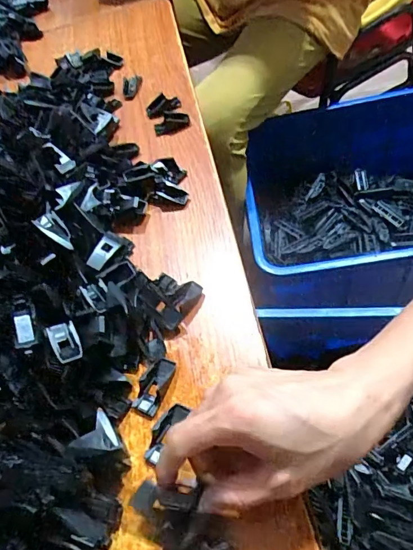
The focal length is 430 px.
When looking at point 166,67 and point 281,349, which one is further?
point 281,349

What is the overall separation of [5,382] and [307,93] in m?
0.888

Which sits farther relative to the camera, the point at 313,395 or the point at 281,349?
the point at 281,349

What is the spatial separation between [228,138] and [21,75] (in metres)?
0.320

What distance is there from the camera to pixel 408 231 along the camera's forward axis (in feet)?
2.445

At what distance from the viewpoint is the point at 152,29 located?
2.003 feet

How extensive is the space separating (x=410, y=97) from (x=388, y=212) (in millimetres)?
306

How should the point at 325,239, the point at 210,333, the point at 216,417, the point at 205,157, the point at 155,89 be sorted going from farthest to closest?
the point at 325,239 → the point at 155,89 → the point at 205,157 → the point at 210,333 → the point at 216,417

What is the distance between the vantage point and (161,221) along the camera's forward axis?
0.412 m

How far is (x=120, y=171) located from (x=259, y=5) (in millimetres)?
510

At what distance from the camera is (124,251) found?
0.376m

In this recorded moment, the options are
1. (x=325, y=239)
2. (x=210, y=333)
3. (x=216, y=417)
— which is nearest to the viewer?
(x=216, y=417)

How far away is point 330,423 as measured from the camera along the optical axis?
220mm

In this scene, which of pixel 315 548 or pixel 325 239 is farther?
pixel 325 239

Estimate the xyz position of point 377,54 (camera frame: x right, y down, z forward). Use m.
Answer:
(0.373, -0.482, 0.940)

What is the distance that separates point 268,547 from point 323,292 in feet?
1.808

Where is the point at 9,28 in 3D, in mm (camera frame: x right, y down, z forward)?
(-301, -377, 658)

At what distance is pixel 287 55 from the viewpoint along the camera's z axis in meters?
0.770

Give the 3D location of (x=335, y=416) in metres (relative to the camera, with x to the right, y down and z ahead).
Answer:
(0.067, 0.073, 0.223)

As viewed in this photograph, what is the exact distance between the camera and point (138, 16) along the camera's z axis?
65.5cm

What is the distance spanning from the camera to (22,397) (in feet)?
0.993

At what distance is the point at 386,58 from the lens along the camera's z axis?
96.4 cm

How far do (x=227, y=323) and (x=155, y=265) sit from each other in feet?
0.297
